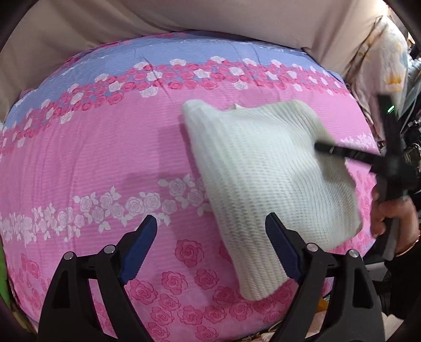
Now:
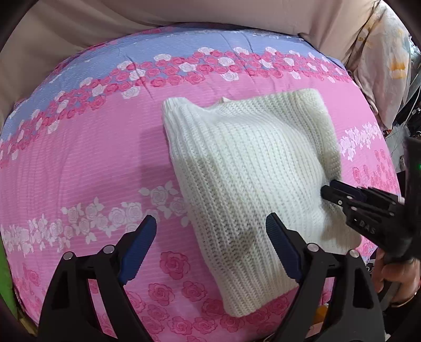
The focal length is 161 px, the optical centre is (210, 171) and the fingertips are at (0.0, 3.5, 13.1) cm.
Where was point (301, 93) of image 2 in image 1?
[303, 104]
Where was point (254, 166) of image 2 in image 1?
[266, 166]
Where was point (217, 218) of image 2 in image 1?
[234, 210]
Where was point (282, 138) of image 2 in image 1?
[289, 142]
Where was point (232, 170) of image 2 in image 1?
[248, 168]
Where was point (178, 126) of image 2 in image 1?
[198, 125]
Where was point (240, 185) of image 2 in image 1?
[255, 182]
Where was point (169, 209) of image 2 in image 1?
[186, 200]
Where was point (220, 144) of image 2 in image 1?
[236, 144]
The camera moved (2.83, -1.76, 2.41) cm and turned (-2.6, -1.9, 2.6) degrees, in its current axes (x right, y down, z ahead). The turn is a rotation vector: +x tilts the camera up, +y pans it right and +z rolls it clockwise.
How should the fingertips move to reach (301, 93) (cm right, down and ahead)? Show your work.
In image 1: (303, 104)
Lens distortion: too large to triangulate
Estimated depth: about 19.2 cm
Right of the camera: about 13.8 cm
Down from the camera: about -11.8 cm
From the fingertips = (right, down, depth) - fingertips = (13.8, -11.8, 19.2) - (0.0, 3.5, 13.1) = (13.8, -15.3, 6.1) cm
If I closed now, would that point be between the fingertips? no
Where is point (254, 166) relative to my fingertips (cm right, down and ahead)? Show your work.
In image 1: (266, 166)
Lens distortion: too large to triangulate
Estimated depth: about 15.5 cm
Right of the camera: about 4.4 cm
Down from the camera: about -0.5 cm
From the fingertips = (right, down, depth) - fingertips = (4.4, -0.5, 15.5) - (0.0, 3.5, 13.1) = (4.4, -4.0, 2.4) cm
If I closed now, would that point be between the fingertips? no
